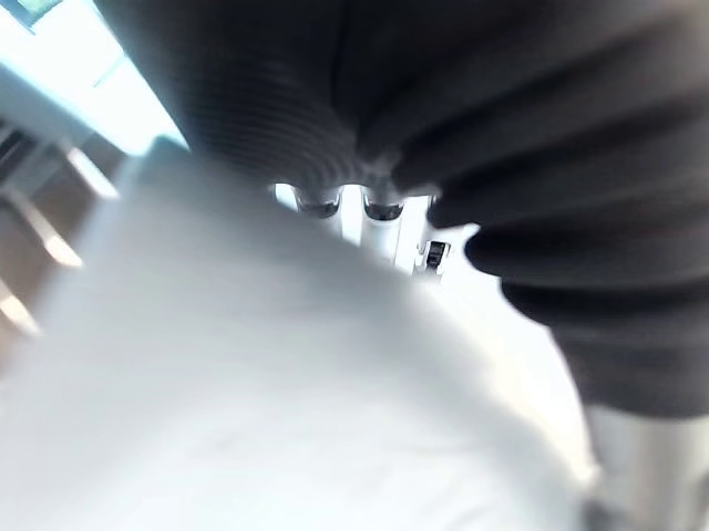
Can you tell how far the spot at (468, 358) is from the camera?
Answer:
9.0 centimeters.
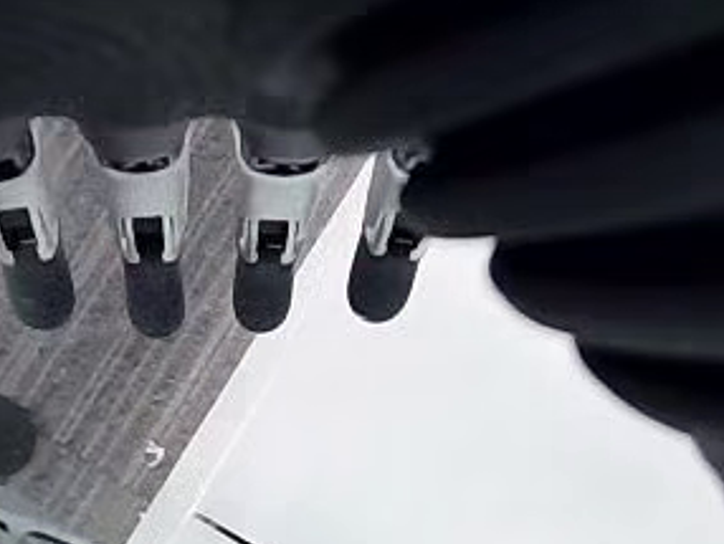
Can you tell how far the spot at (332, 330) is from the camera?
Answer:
51.6 centimeters.
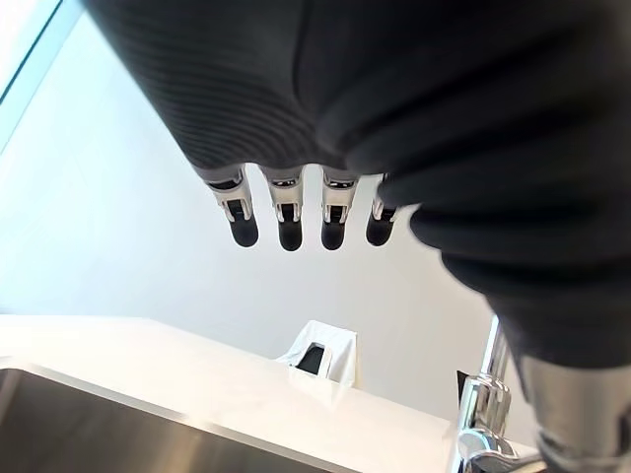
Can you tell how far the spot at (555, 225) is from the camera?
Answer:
5.2 centimeters.
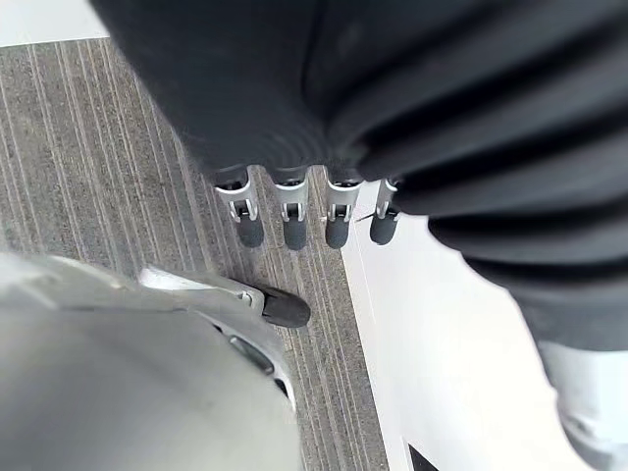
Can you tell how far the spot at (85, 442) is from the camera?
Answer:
7.7 centimeters.
